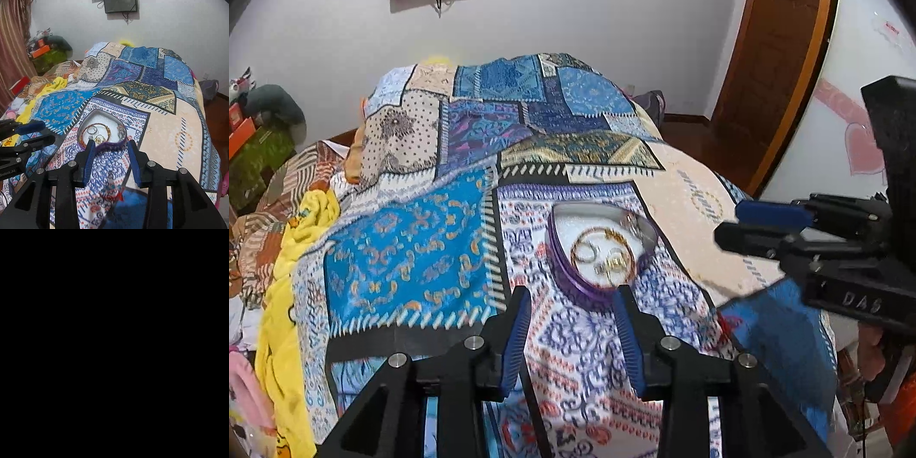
real distance the box near (99, 117) to the spot at (82, 193): 16.7 centimetres.
the box near (99, 117) z-depth: 24.9 centimetres.
est. distance the spot at (135, 97) to the spot at (118, 37): 132.8 centimetres.
depth offset the spot at (135, 97) relative to the spot at (178, 125): 5.4 centimetres.
further back: the spot at (104, 203) or the spot at (109, 97): The spot at (109, 97).
Euclidean distance the spot at (104, 203) to the spot at (109, 97): 26.6 centimetres.
